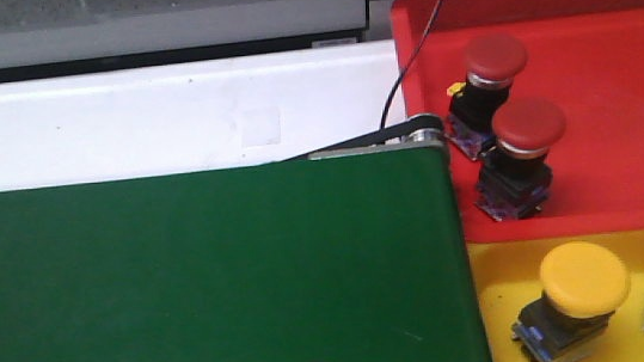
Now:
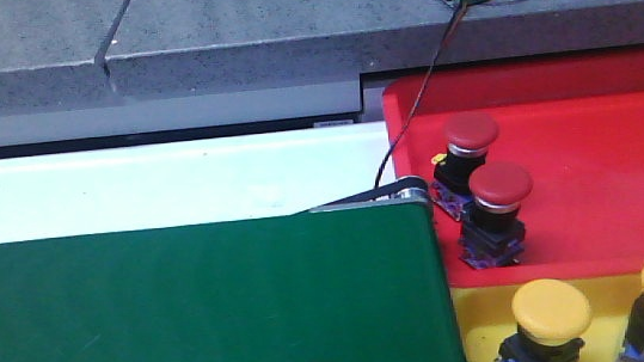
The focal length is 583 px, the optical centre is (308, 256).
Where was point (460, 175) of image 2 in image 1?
[480, 108]
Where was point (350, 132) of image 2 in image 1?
[354, 54]
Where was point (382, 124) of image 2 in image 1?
[391, 45]
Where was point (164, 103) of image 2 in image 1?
[141, 20]
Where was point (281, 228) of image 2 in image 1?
[277, 178]
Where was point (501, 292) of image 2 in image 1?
[522, 247]
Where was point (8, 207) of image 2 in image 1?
out of view
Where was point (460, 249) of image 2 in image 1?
[477, 195]
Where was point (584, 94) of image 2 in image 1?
[619, 8]
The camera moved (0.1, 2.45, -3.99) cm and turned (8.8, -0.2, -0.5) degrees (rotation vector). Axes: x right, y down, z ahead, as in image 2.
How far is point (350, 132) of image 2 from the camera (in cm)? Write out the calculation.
Match in image 1: (354, 54)
Lens distortion: small
With the camera's turn undone = (354, 54) rotated by (-8.8, 0.2, 0.5) degrees = (356, 150)
Parallax in y = 150 - 132 = 18 px
Pixels from centre = 150 - 256 = -106 px
Depth = (focal length × move down - pixels from centre × move ahead) / parallax = (583 × 2.45 - (-106) × (-3.99)) / 18 = (1428.35 - 422.94) / 18 = 1005.41 / 18 = 55.9 cm
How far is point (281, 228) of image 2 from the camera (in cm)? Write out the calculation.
Match in image 1: (277, 178)
Lens distortion: small
With the camera's turn undone = (277, 178) rotated by (-8.8, 0.2, 0.5) degrees = (280, 268)
Parallax in y = 268 - 228 = 40 px
Pixels from centre = 268 - 256 = 12 px
Depth = (focal length × move down - pixels from centre × move ahead) / parallax = (583 × 2.45 - 12 × (-3.99)) / 40 = (1428.35 - (-47.88)) / 40 = 1476.23 / 40 = 36.9 cm
